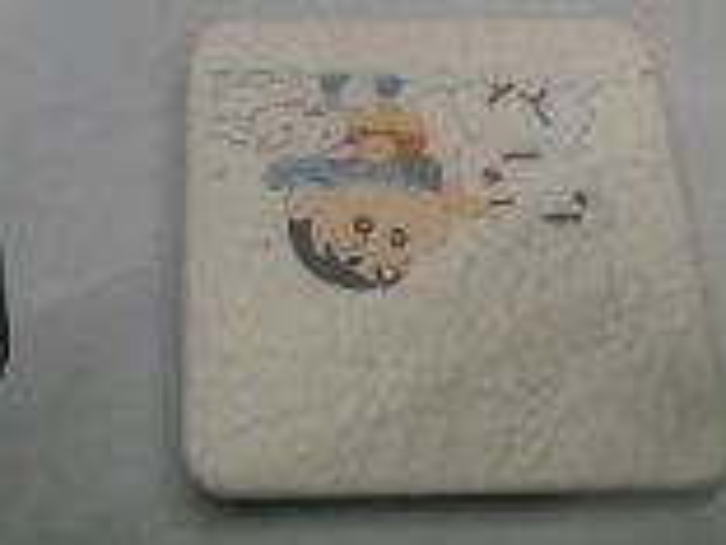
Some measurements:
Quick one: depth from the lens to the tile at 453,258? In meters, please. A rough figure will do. 0.12 m.
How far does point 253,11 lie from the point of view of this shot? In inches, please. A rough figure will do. 5 in.
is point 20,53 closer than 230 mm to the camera Yes.
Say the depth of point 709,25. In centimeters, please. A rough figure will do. 14 cm.
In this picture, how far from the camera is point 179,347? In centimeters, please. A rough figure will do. 11 cm.
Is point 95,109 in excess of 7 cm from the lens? Yes.
